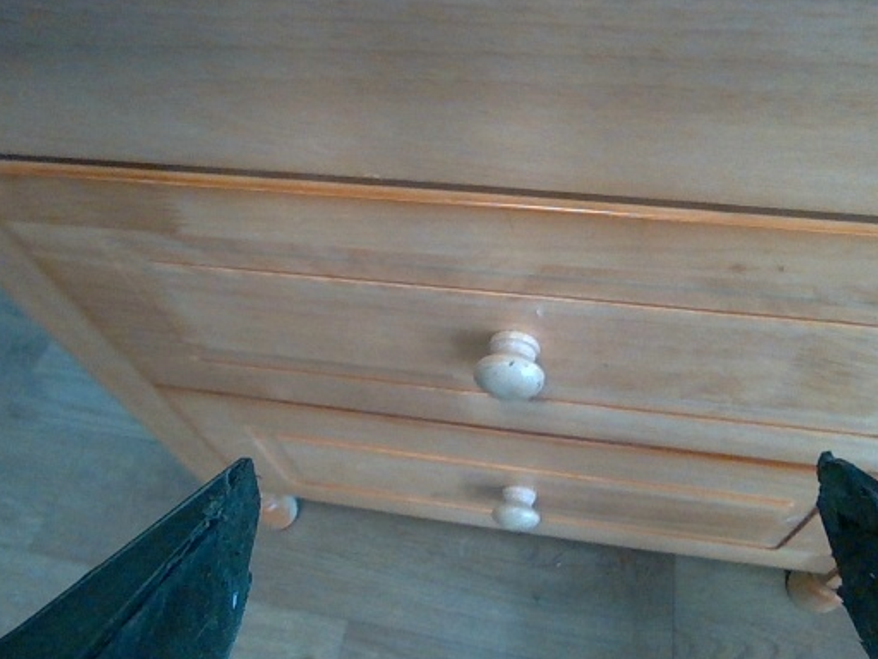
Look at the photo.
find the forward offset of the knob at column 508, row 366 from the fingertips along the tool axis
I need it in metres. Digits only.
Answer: 0.117
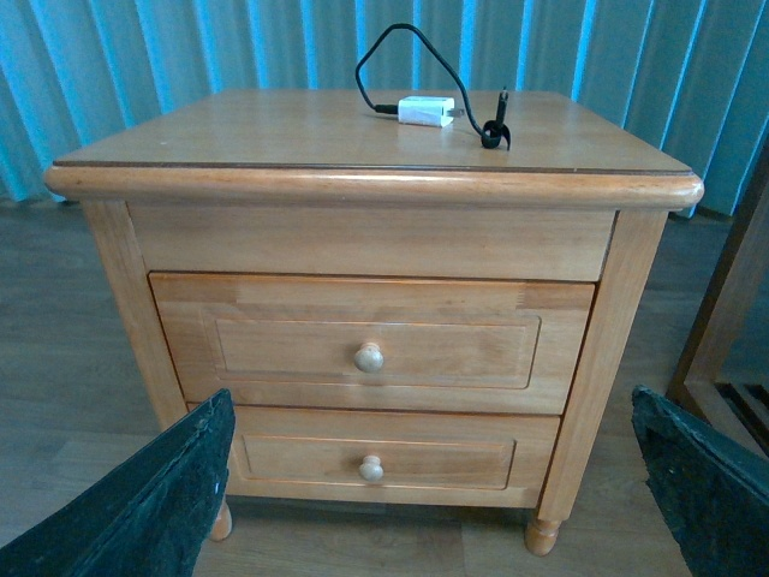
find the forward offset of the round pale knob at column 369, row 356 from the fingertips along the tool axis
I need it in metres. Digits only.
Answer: 0.251
